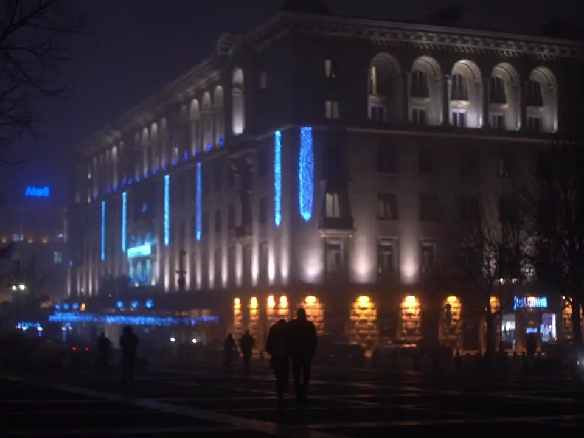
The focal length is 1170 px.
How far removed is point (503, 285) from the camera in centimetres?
6914

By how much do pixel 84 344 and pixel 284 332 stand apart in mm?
46045

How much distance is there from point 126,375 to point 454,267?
42760mm

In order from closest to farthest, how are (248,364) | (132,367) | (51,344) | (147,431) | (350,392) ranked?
(147,431) < (350,392) < (132,367) < (248,364) < (51,344)

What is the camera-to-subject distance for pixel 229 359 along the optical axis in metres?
53.3

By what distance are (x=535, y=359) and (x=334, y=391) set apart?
64.0 feet

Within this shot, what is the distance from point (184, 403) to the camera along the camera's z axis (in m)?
29.6

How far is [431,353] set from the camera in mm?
65488

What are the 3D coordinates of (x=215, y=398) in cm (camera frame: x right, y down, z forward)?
(-209, 486, 3166)

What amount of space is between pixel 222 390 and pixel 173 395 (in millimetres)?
2704

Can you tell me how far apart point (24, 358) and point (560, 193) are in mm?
27368

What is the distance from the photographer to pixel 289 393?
1305 inches

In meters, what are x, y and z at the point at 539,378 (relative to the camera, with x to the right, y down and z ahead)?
(9.67, 6.21, 45.59)

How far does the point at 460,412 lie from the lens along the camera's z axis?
85.5ft

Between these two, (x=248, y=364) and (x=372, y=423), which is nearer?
(x=372, y=423)

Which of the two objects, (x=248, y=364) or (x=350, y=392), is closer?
(x=350, y=392)

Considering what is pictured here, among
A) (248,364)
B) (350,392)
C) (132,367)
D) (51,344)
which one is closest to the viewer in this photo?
(350,392)

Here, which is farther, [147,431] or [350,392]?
[350,392]

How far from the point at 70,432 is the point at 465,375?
2996 centimetres

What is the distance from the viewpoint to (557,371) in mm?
48382

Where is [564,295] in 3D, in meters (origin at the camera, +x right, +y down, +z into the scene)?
(13.42, 3.76, 57.62)

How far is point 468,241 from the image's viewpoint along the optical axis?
70.2 metres

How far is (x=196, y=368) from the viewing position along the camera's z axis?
57534 mm
